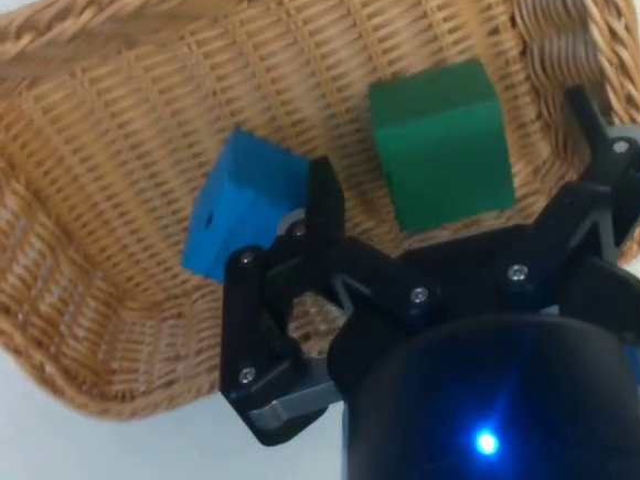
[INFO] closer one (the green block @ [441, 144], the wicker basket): green block
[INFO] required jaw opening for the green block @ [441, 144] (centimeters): 4.9
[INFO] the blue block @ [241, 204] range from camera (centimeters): 27.3
